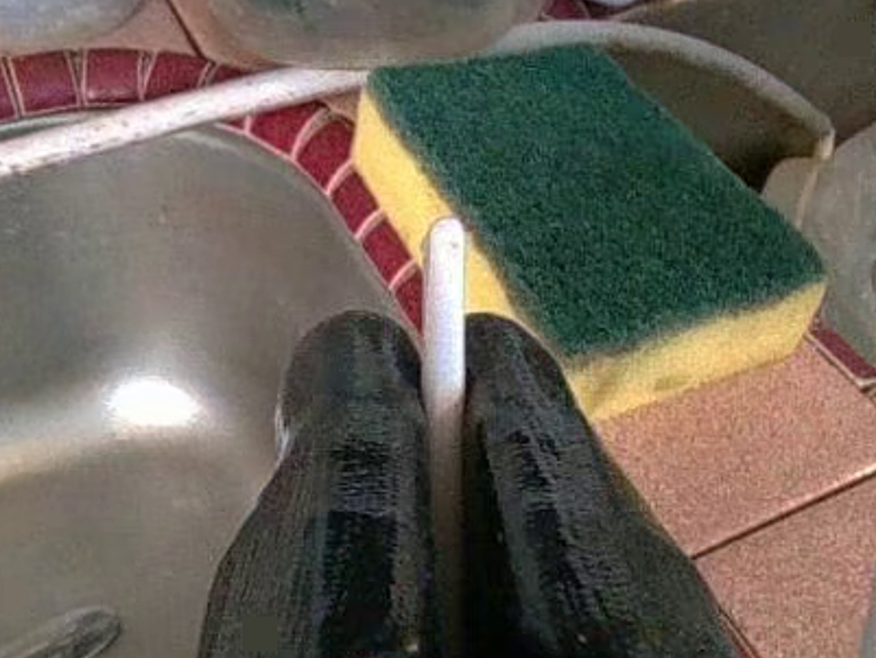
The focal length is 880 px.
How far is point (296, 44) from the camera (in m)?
0.239
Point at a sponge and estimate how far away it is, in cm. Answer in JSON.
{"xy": [621, 241], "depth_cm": 18.6}
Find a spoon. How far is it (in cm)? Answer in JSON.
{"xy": [73, 639], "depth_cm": 29.7}
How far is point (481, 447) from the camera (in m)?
0.074
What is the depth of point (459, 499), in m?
0.081
